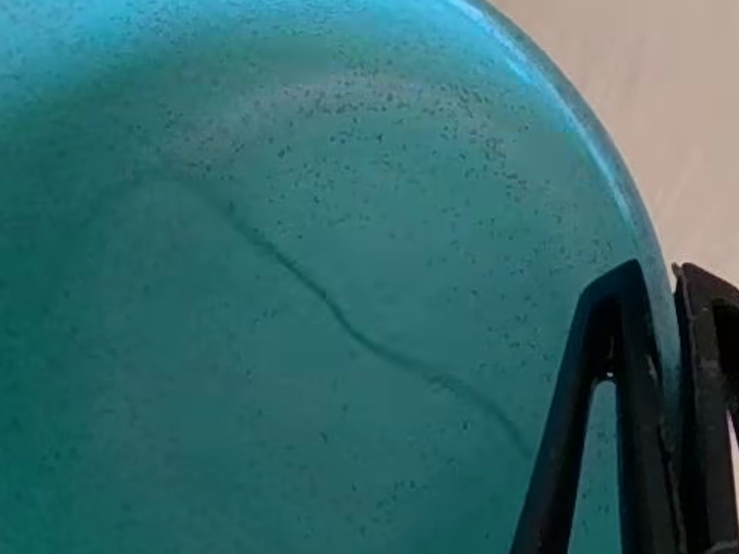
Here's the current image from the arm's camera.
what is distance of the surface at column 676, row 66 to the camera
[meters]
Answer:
0.310 m
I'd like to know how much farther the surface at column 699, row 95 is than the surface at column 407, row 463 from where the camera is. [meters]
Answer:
0.139 m
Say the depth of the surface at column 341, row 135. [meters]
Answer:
0.166 m
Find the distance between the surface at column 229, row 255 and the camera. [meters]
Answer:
0.175 m
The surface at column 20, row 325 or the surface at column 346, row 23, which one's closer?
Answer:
the surface at column 346, row 23
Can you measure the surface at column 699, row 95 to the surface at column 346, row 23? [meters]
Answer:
0.191 m
